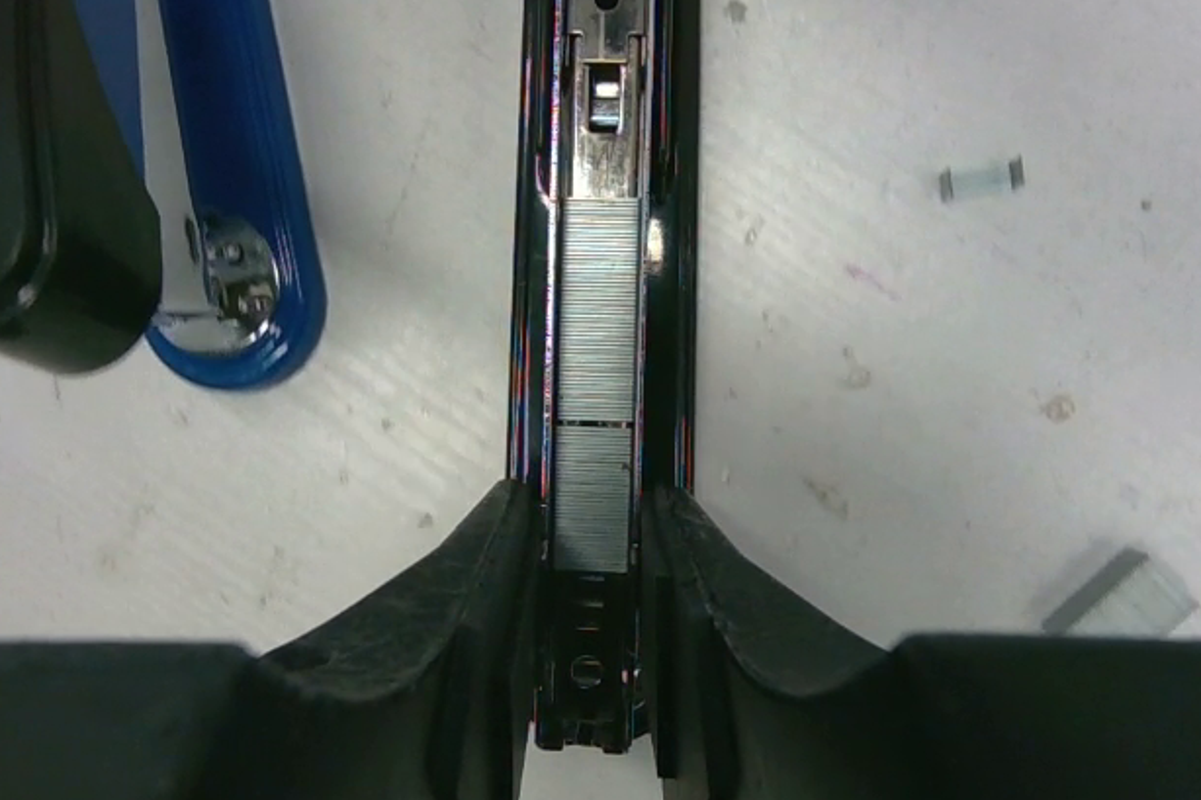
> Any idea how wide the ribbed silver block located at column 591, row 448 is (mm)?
12 mm or so.
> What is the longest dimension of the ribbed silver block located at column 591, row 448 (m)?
0.023 m or so.
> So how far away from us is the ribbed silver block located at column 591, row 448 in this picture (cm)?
Roughly 13.9 cm.
